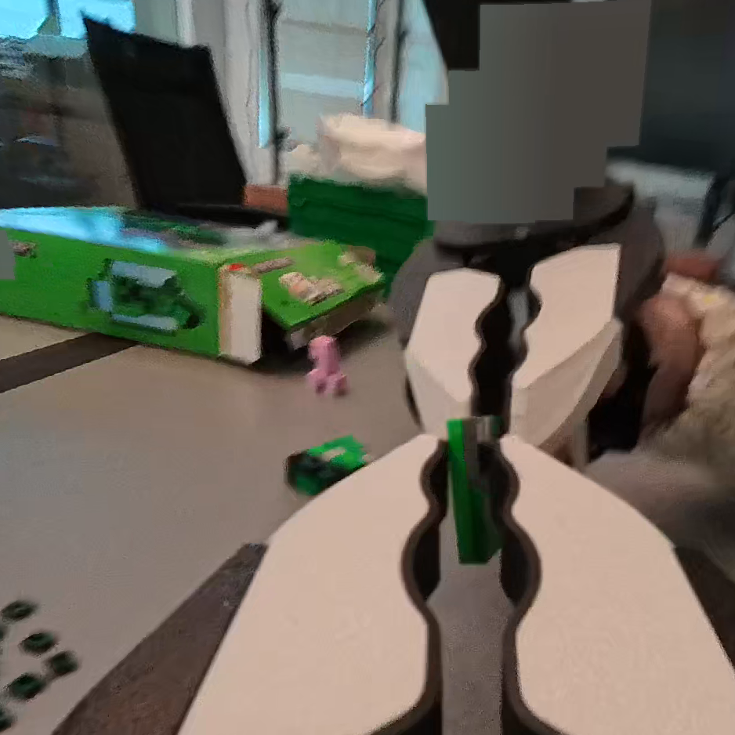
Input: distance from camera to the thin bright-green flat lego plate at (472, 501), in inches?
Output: 5.2 inches
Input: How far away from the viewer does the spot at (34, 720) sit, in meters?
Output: 0.200 meters
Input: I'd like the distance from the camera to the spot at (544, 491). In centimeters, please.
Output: 10.2 centimeters
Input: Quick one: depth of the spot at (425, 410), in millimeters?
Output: 178 millimeters
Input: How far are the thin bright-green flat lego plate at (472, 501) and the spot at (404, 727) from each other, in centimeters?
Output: 7.3 centimeters
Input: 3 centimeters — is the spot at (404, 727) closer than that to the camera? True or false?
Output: False
